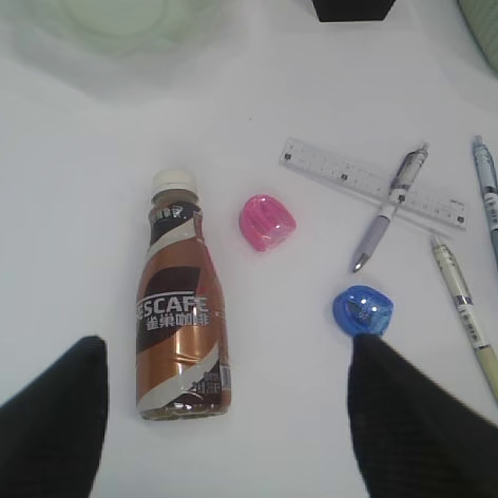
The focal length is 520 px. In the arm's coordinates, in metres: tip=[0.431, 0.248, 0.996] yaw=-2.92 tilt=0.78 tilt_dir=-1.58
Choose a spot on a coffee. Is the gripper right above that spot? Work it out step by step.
Coffee: at (183, 317)
Going straight down, the gripper lands at: (149, 417)
Offset right in the picture ≈ 0.015 m
Offset up in the picture ≈ 0.056 m
Picture right, in the arm's axes = (cos(yaw), sin(yaw)) = (cos(-2.92), sin(-2.92)) = (-0.976, -0.220)
Picture up, in the arm's axes = (-sin(yaw), cos(yaw)) = (0.220, -0.976)
Move = offset right * picture right + offset up * picture up = 0.015 * (-0.976, -0.220) + 0.056 * (0.220, -0.976) = (-0.002, -0.058) m
New position = tip + move = (0.431, 0.248) + (-0.002, -0.058) = (0.429, 0.190) m
Distance to move = sqrt((-0.002)^2 + (-0.058)^2) = 0.058 m
Lined up (within 0.02 m)? 0.058 >= 0.02, so no
